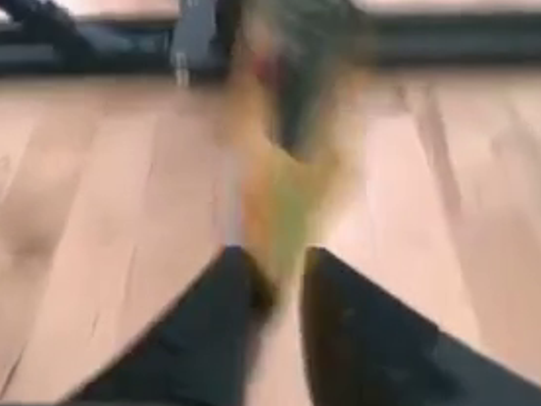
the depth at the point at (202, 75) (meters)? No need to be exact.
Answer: 0.52
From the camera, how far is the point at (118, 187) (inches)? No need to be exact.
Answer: 17
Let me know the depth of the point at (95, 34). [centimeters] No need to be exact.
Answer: 52
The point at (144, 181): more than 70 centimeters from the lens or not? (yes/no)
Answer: No.
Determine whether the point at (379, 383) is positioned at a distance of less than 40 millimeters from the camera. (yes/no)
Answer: No.
